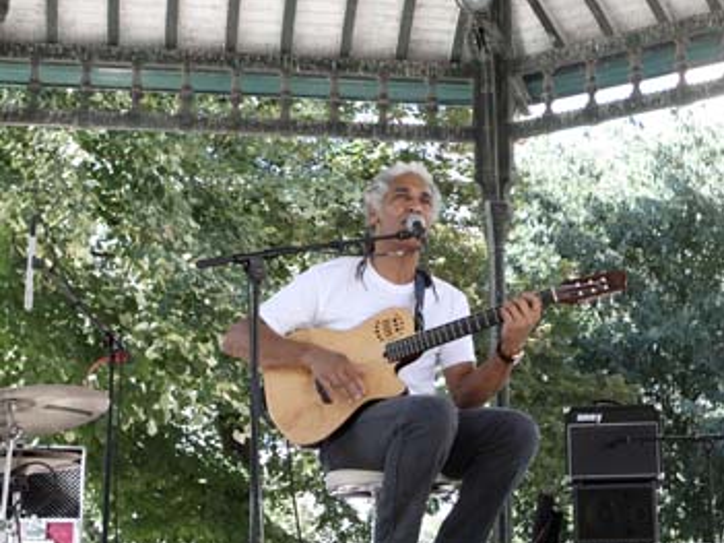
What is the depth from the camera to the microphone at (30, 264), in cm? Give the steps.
Opposite edges: (34, 214), (27, 312)
Physical size across the view: about 38.8 cm
Apparent size = sqrt((34 - 27)^2 + (312 - 214)^2) = 98 px
Focal length: about 1630 px
Distance = focal length * physical size / apparent size = 1630 * 38.8 / 98 = 645.3 cm
